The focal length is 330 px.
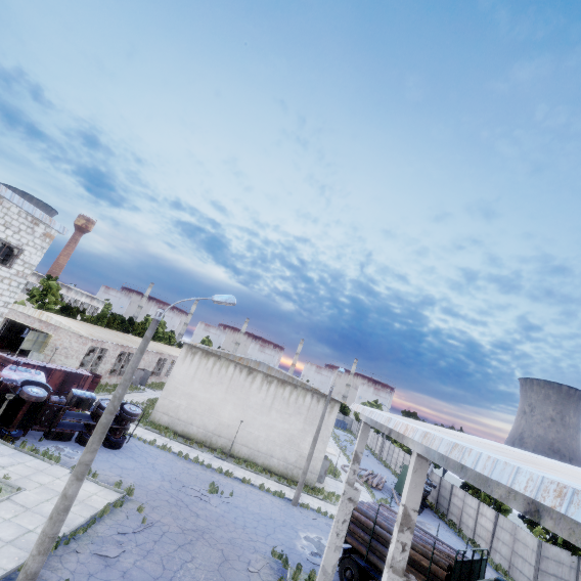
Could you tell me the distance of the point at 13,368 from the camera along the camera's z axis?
21042 millimetres

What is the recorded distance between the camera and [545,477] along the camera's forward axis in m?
3.77

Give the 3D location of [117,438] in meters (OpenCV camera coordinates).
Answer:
(-11.81, 10.18, 23.14)

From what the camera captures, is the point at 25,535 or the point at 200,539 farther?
the point at 200,539

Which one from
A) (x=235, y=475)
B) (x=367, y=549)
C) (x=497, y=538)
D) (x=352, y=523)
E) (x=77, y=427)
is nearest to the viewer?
(x=367, y=549)

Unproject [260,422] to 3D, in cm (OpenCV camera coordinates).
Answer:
(-274, 1249, 3104)

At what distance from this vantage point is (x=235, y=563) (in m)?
15.1

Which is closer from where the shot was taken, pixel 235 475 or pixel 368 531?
pixel 368 531

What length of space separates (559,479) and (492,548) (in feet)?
117

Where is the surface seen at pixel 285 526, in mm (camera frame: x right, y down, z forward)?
(-224, 14643, 20537)

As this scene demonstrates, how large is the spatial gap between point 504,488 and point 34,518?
16.8 m

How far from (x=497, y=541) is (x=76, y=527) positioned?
110ft

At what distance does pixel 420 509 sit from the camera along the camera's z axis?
34.1 metres

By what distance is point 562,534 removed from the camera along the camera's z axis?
374 cm

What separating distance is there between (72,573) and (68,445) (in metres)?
12.0

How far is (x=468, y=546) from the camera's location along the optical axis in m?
29.9

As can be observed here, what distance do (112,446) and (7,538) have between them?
10969 mm

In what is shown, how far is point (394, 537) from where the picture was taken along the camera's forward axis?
27.5 ft

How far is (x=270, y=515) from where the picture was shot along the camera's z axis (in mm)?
21328

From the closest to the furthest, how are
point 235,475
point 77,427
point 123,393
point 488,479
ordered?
point 488,479
point 123,393
point 77,427
point 235,475

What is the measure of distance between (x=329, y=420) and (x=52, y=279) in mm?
44874

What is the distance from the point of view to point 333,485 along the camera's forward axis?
3376 cm
